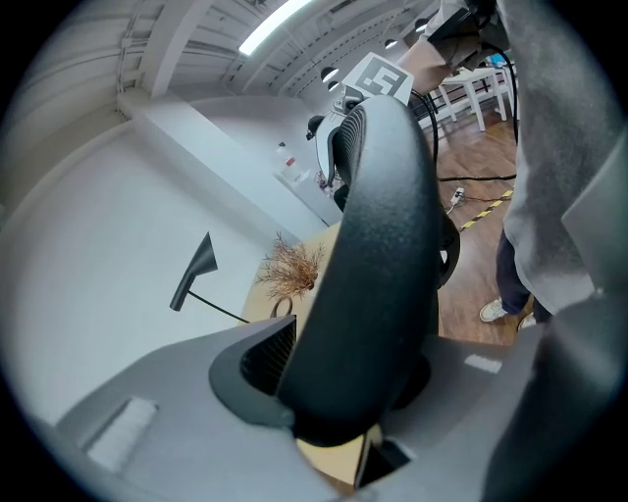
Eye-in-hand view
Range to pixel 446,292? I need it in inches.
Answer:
Somewhere near 31.3 in.
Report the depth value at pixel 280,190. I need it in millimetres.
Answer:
Close to 1487 mm.
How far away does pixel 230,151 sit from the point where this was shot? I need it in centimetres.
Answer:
Depth: 112.3 cm.
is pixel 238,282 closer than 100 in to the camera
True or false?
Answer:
true
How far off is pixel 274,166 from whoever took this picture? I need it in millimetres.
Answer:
About 1741 mm.
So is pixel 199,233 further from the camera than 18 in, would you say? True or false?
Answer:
true
